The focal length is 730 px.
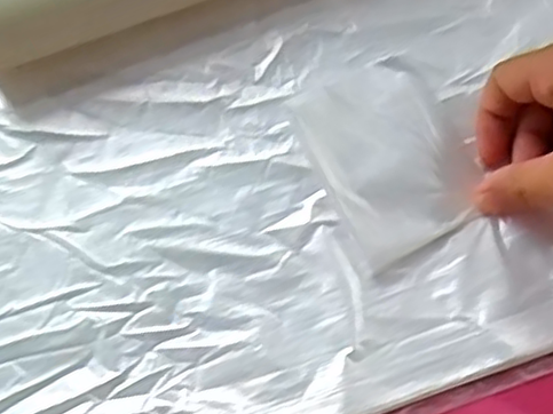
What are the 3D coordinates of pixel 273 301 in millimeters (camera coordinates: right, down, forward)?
(-1, 40, 310)

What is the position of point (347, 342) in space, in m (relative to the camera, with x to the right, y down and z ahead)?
(0.029, 0.056, 0.302)

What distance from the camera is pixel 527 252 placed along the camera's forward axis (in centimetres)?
30.8

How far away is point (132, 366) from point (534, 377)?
166mm

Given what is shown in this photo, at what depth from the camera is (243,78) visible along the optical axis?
1.094 ft

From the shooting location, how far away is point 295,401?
0.971 feet

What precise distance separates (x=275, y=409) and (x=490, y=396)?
0.09 metres

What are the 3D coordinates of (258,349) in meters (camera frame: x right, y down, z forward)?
(-0.007, 0.059, 0.304)

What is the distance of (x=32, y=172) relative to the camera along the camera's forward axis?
328mm

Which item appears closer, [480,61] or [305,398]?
[305,398]

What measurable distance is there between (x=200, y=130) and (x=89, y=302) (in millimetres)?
87

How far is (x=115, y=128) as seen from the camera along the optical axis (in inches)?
13.05

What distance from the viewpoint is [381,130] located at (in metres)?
0.32

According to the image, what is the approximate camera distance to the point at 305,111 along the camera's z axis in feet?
1.03

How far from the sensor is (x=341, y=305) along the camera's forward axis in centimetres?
30.7

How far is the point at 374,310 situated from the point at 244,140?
0.10m

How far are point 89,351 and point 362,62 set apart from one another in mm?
173

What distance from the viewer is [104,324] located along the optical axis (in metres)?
0.31

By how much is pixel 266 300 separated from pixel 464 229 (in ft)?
0.30

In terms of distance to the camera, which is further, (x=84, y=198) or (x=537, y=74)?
(x=84, y=198)
